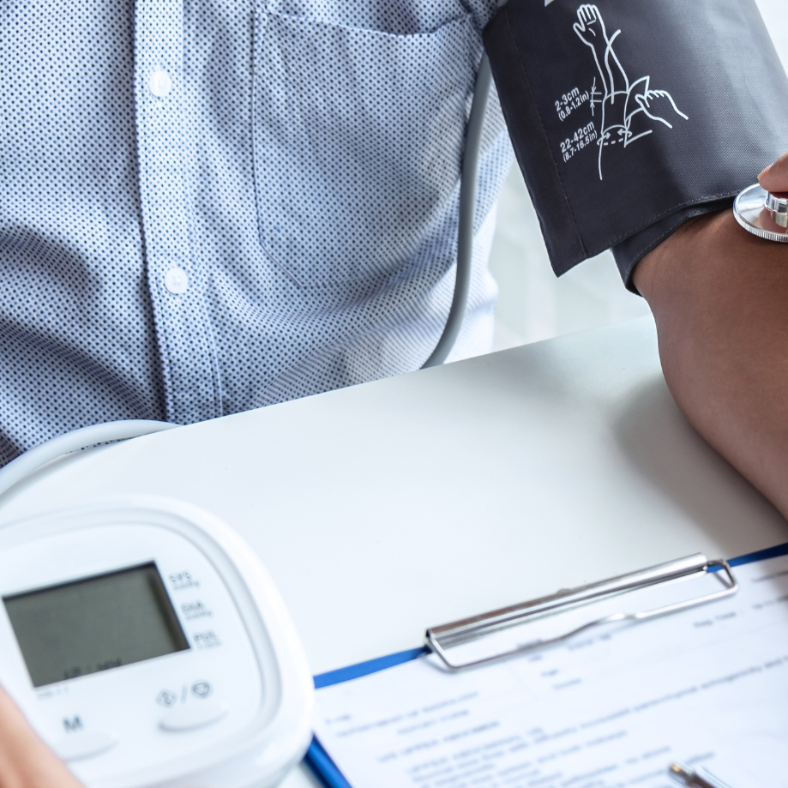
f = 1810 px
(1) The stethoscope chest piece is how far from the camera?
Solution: Estimated at 77.1 centimetres.
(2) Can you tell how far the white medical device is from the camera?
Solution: It's roughly 57.3 centimetres from the lens.
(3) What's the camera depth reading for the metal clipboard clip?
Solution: The depth is 62.2 centimetres.
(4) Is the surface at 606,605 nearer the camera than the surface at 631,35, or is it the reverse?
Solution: That's the surface at 606,605.
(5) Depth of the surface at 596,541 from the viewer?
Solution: Around 65.9 centimetres.
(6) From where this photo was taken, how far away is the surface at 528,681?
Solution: Approximately 59.2 centimetres.
